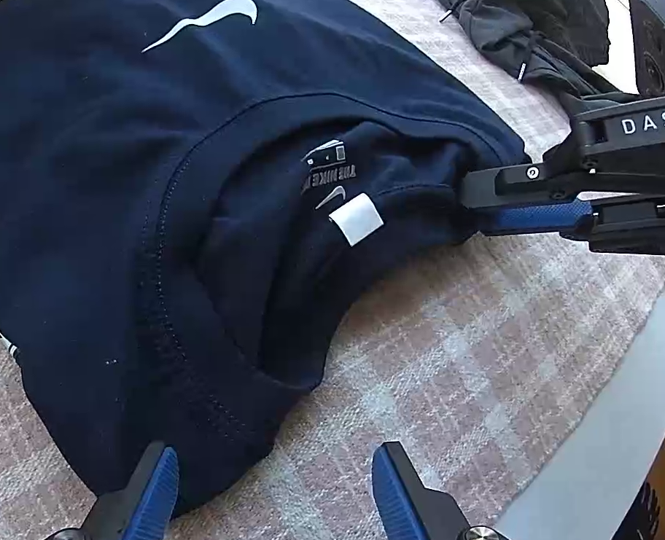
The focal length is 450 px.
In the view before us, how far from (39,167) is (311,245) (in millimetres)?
107

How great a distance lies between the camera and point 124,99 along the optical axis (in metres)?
0.162

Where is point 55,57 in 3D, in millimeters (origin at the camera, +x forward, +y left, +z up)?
(164, 123, 106)

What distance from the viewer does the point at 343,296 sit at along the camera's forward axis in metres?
0.167

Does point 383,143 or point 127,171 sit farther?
point 383,143

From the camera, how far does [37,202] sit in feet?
0.438

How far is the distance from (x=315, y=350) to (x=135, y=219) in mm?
78

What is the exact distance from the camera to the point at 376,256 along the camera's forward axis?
17.2 cm

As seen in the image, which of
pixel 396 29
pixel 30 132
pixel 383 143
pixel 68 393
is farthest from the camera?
pixel 396 29

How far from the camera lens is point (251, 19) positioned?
0.692 feet

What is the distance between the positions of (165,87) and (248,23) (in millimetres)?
70

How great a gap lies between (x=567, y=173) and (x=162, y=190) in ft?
0.467

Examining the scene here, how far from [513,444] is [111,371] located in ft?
0.546

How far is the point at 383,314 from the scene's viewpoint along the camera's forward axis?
7.25 inches

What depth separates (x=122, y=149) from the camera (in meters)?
0.150

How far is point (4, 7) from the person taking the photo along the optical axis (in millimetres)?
170

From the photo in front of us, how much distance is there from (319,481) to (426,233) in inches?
4.20

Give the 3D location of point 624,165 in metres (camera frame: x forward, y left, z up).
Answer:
(0.118, -0.093, 0.036)

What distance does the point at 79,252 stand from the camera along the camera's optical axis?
0.129 meters

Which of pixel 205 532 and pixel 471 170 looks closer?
pixel 205 532

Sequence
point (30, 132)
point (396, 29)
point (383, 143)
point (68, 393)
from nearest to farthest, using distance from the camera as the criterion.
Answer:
1. point (68, 393)
2. point (30, 132)
3. point (383, 143)
4. point (396, 29)

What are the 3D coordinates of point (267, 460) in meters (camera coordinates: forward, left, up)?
(0.140, 0.021, -0.064)

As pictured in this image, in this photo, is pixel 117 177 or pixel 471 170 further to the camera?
pixel 471 170
